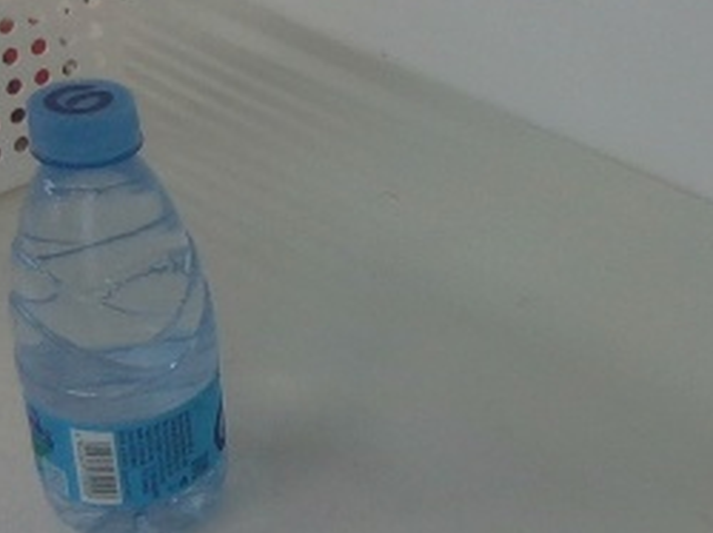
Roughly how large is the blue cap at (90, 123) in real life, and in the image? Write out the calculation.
Physical size ≈ 3.1 cm
Edge pixels: (29, 123), (138, 123)
Apparent size = 138 − 29 = 109 px
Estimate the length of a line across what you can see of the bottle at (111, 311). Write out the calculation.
Physical size ≈ 6.2 cm
Edge pixels: (14, 324), (209, 299)
Apparent size = √((209 − 14)² + (324 − 299)²) = 197 px
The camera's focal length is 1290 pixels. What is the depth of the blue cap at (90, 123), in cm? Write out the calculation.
Distance = focal length × physical size ÷ apparent size = 1290 × 3.1 ÷ 109 = 36.7 cm
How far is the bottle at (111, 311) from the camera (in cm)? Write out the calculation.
Distance = focal length × physical size ÷ apparent size = 1290 × 6.2 ÷ 197 = 40.6 cm
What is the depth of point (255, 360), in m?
0.550
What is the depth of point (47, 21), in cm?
62.0
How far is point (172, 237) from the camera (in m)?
0.422
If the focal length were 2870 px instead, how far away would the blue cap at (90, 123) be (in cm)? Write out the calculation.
Distance = focal length × physical size ÷ apparent size = 2870 × 3.1 ÷ 109 = 81.6 cm
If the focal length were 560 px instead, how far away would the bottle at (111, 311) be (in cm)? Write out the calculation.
Distance = focal length × physical size ÷ apparent size = 560 × 6.2 ÷ 197 = 17.6 cm
